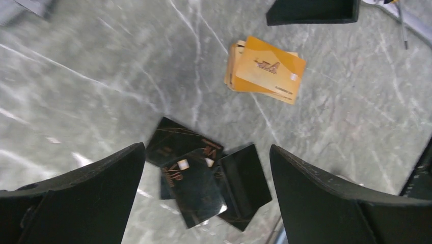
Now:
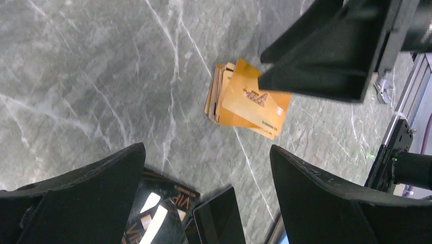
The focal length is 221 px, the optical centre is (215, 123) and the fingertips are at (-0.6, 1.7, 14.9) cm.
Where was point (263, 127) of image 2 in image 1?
[278, 92]
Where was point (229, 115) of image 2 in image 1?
[243, 83]
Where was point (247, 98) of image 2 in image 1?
[259, 67]
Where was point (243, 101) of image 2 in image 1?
[255, 70]
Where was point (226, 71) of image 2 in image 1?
[238, 47]
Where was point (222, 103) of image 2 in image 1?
[236, 73]
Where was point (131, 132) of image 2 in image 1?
[169, 100]
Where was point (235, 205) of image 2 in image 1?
[258, 162]
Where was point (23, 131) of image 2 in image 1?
[104, 101]
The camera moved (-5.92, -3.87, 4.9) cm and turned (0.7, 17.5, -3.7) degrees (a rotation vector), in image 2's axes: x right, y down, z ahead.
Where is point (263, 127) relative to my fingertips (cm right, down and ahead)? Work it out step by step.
In image 1: (278, 92)
Lens distortion: small
Corrected for the turn = (278, 92) rotated by (-0.7, -17.5, 3.7) degrees = (211, 98)
Disparity in x = 211 - 263 = -52 px
Pixels from centre = 211 - 215 = -4 px
Depth = (focal length · move right - pixels from centre · move ahead) / disparity = (221 · (-5.92) - (-4) · 4.9) / (-52) = (-1308.32 - (-19.6)) / (-52) = -1288.72 / (-52) = 24.8 cm
Right of the camera = (x - centre x) · depth / focal length = (263 - 215) · 24.8 / 221 = 5.4 cm
Down from the camera = (y - centre y) · depth / focal length = (127 - 123) · 24.8 / 221 = 0.4 cm
From the fingertips = (right, down, depth) - fingertips = (5.4, 0.4, 24.8) - (-0.6, 1.7, 14.9) = (6.0, -1.3, 9.9) cm
Between the fingers? no
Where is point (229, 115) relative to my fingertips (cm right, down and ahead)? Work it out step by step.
In image 1: (243, 83)
Lens distortion: small
Corrected for the turn = (243, 83) rotated by (-0.7, -17.5, 3.7) degrees = (177, 85)
Disparity in x = 177 - 229 = -52 px
Pixels from centre = 177 - 215 = -38 px
Depth = (focal length · move right - pixels from centre · move ahead) / disparity = (221 · (-5.92) - (-38) · 4.9) / (-52) = (-1308.32 - (-186.2)) / (-52) = -1122.12 / (-52) = 21.6 cm
Right of the camera = (x - centre x) · depth / focal length = (229 - 215) · 21.6 / 221 = 1.4 cm
Down from the camera = (y - centre y) · depth / focal length = (115 - 123) · 21.6 / 221 = -0.8 cm
From the fingertips = (right, down, depth) - fingertips = (1.4, -0.8, 21.6) - (-0.6, 1.7, 14.9) = (2.0, -2.5, 6.7) cm
Between the fingers? no
